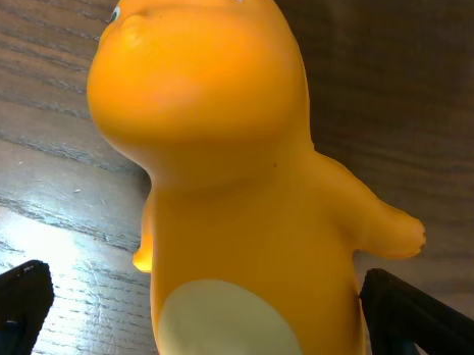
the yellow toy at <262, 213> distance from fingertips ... 29 millimetres
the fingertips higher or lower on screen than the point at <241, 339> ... higher
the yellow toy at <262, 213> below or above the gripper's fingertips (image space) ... above
